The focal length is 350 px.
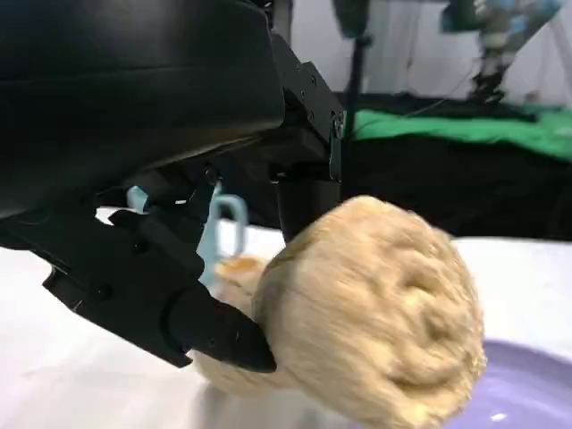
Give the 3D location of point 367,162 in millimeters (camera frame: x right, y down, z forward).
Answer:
(161, -113, 737)

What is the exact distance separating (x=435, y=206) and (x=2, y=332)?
702 millimetres

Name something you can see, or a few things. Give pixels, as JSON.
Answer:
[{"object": "towel", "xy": [375, 308]}]

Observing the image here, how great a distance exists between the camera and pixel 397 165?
2.377 feet

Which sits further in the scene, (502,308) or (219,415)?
(502,308)

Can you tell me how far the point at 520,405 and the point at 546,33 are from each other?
1.38m

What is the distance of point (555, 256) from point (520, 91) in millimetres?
1062

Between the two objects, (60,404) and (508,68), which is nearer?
(60,404)

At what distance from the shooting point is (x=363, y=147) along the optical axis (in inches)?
28.85

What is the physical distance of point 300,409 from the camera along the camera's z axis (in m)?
0.23

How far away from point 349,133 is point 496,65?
0.77m

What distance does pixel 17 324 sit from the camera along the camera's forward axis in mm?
299

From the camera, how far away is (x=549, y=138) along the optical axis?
2.252 feet

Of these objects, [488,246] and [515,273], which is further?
[488,246]

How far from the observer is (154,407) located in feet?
0.74

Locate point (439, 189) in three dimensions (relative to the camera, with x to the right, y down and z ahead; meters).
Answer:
(0.302, -0.053, 0.715)

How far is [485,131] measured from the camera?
72.3 cm

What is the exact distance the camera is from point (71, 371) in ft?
0.83
